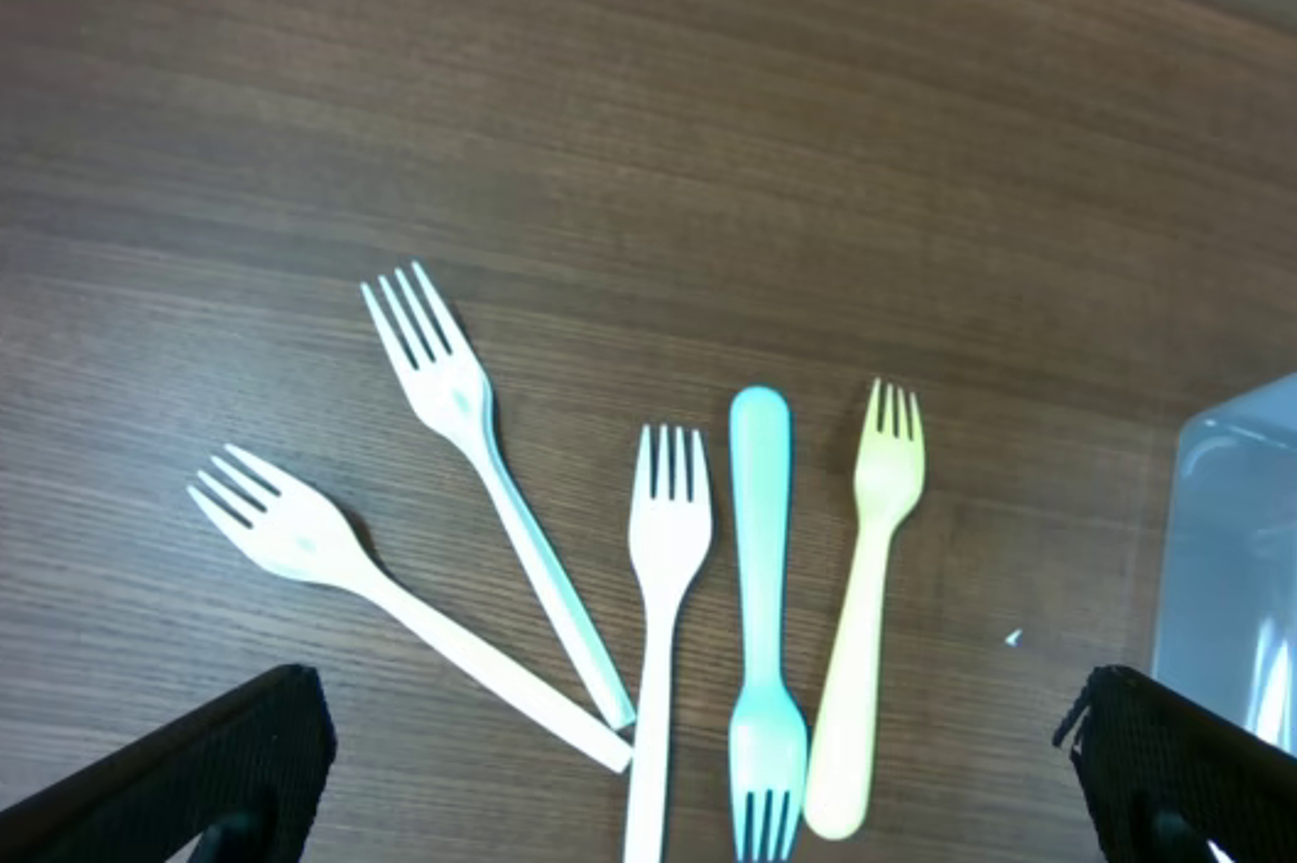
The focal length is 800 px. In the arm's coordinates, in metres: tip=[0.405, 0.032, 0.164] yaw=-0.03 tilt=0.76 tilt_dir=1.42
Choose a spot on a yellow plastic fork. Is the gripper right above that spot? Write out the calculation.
Yellow plastic fork: pixel (891, 459)
Going straight down, the gripper lands at: (641, 680)
Offset right in the picture ~ 0.086 m
Offset up in the picture ~ 0.076 m
Picture right, in the arm's axes = (cos(yaw), sin(yaw)) = (cos(-0.03), sin(-0.03)) = (1.000, -0.030)
Picture up, in the arm's axes = (-sin(yaw), cos(yaw)) = (0.030, 1.000)
Move = offset right * picture right + offset up * picture up = 0.086 * (1.000, -0.030) + 0.076 * (0.030, 1.000) = (0.088, 0.073) m
Goal = tip + move = (0.405, 0.032) + (0.088, 0.073) = (0.493, 0.105) m
Distance to move = sqrt(0.088**2 + 0.073**2) = 0.114 m
Lined up (within 0.02 m)? 0.114 >= 0.02, so no
